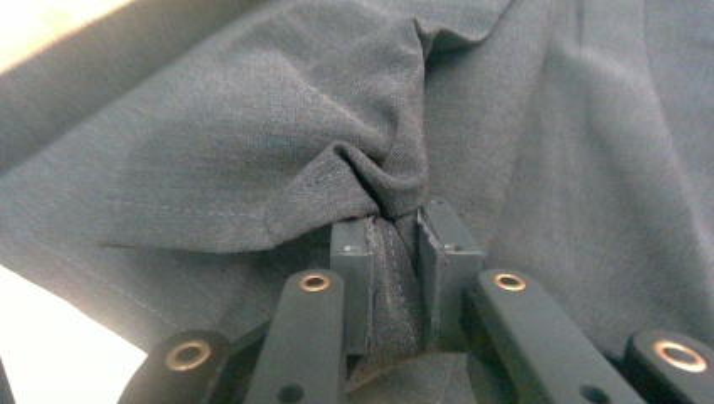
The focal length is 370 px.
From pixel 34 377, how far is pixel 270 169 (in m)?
0.118

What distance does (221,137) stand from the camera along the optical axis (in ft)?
0.435

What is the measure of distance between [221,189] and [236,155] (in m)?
0.013

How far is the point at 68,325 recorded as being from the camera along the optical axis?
14.3 centimetres

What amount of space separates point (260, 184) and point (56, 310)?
95 mm

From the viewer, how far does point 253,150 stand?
133 millimetres

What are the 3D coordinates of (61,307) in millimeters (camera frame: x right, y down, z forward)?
(-112, 40, 139)

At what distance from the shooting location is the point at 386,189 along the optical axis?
12.3 cm

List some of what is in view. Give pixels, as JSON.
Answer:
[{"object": "bunched hem", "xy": [388, 253]}]

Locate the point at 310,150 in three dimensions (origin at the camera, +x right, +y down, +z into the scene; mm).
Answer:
(-17, -19, 135)

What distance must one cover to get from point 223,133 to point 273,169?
2.2 cm

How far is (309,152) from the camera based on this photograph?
0.442ft

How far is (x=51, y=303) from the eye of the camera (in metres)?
0.140

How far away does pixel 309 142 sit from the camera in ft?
0.441

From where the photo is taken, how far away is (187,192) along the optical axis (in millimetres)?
129
